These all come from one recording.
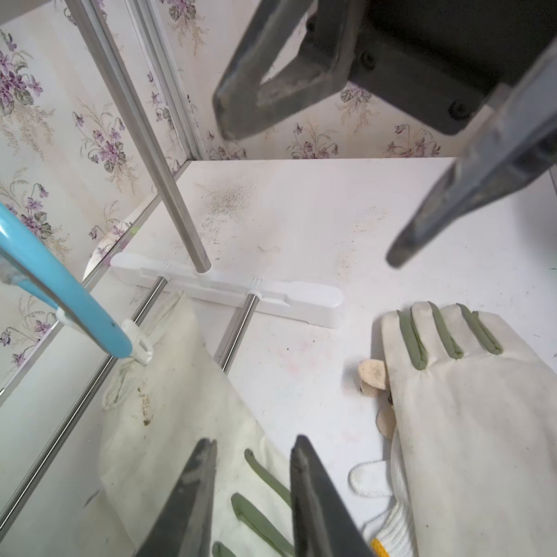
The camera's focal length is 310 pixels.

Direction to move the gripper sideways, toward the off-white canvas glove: right.
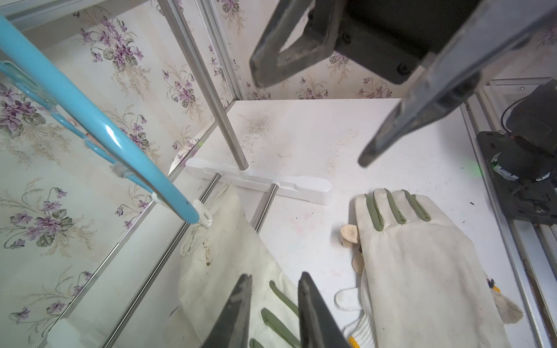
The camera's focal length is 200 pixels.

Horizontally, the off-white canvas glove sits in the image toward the right.
